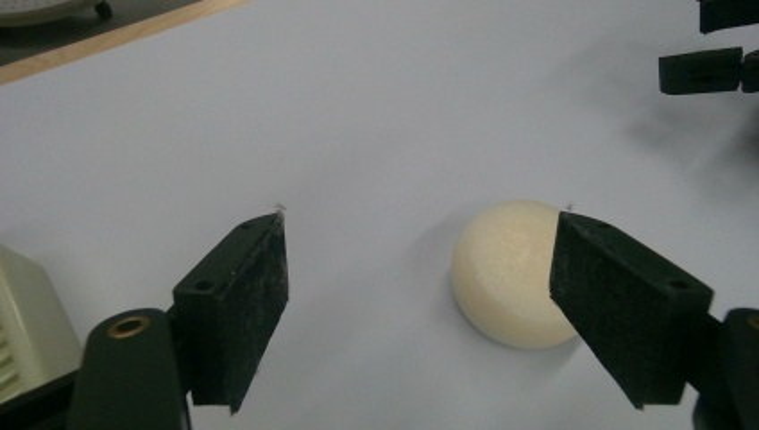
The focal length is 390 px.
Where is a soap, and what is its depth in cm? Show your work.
Location: (502, 258)
Edge pixels: (500, 204), (519, 346)
Size in the image = sqrt((519 - 500)**2 + (346 - 204)**2) = 143 px
Physical size ~ 6.2 cm
Depth = focal length * physical size / size in the image = 390 * 6.2 / 143 = 16.9 cm
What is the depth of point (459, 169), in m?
0.24
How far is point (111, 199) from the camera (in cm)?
22.4
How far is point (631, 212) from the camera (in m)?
0.22
